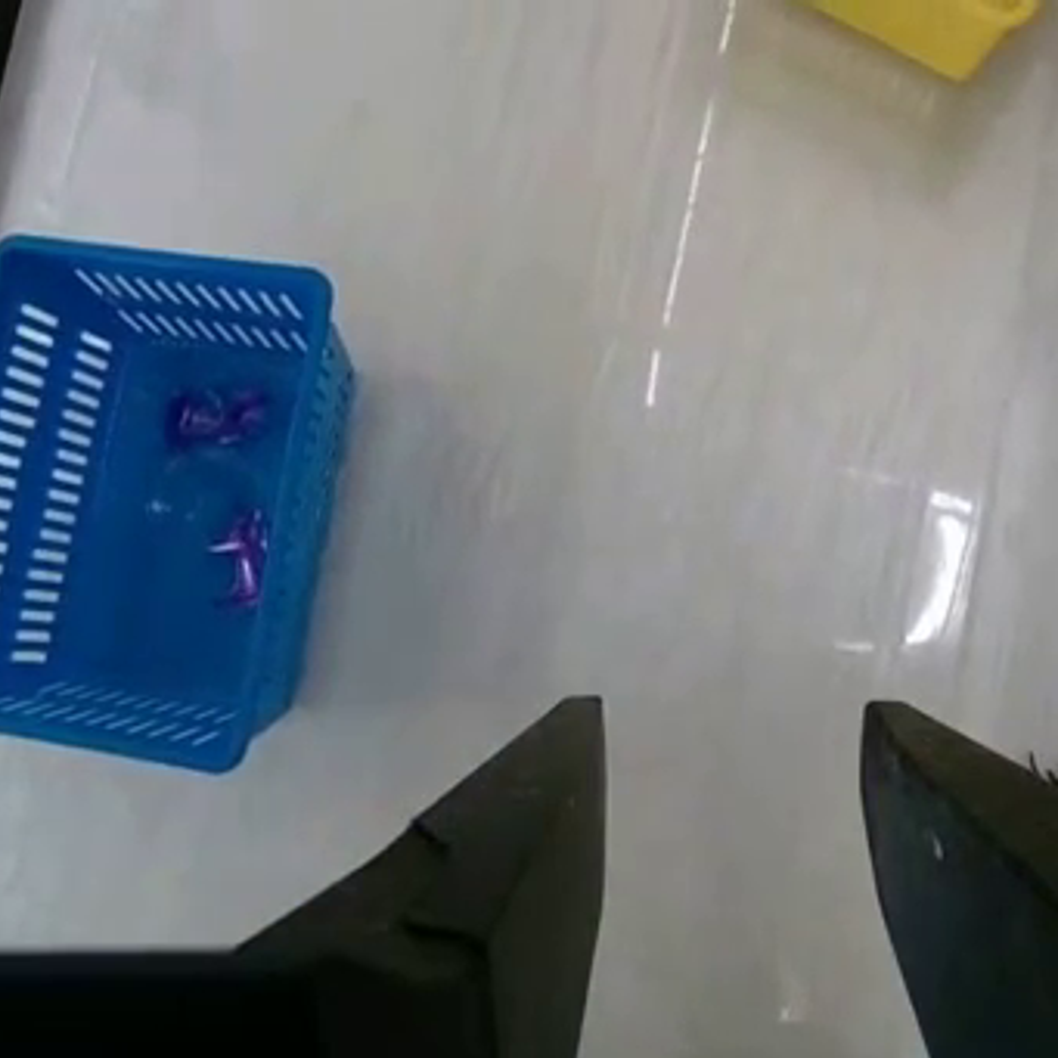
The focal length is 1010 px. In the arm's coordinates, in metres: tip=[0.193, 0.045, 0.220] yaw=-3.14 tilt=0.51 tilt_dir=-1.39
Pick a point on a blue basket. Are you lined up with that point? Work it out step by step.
Blue basket: at (110, 494)
Spot straight below the gripper: (747, 726)
Error right in the image: about -0.224 m
Error up in the image: about 0.081 m
Image right, in the arm's axes = (cos(yaw), sin(yaw)) = (cos(-3.14), sin(-3.14)) = (-1.000, -0.002)
Image up, in the arm's axes = (-sin(yaw), cos(yaw)) = (0.002, -1.000)
Move = error right * image right + error up * image up = -0.224 * (-1.000, -0.002) + 0.081 * (0.002, -1.000) = (0.224, -0.081) m
Target = tip + move = (0.193, 0.045) + (0.224, -0.081) = (0.417, -0.036) m
Length of the move = sqrt(0.224^2 + (-0.081)^2) = 0.238 m
Lined up (within 0.02 m)? 0.238 >= 0.02, so no
